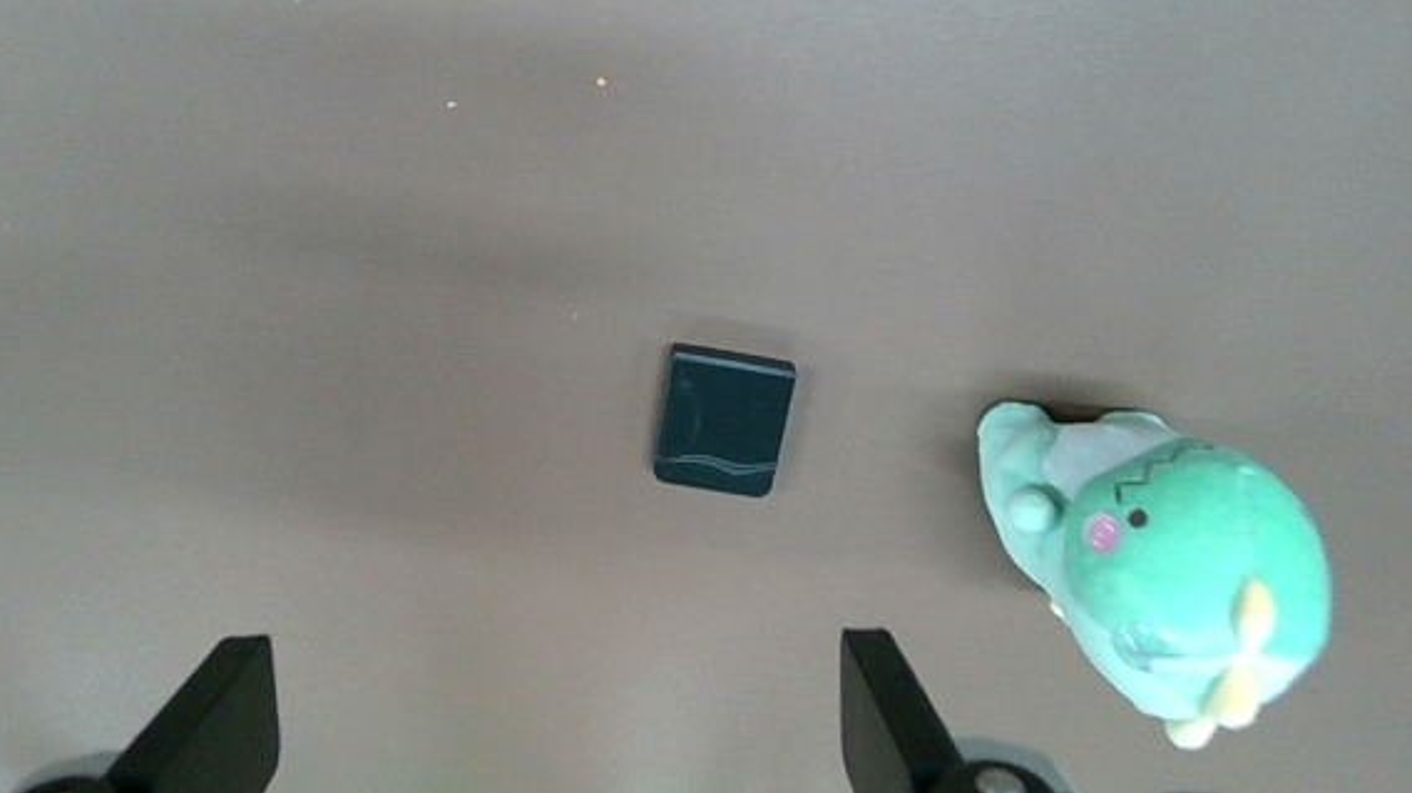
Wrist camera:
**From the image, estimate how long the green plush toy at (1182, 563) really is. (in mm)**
around 186 mm

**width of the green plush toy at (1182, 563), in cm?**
around 10.7 cm

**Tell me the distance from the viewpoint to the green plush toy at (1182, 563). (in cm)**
around 39.1 cm

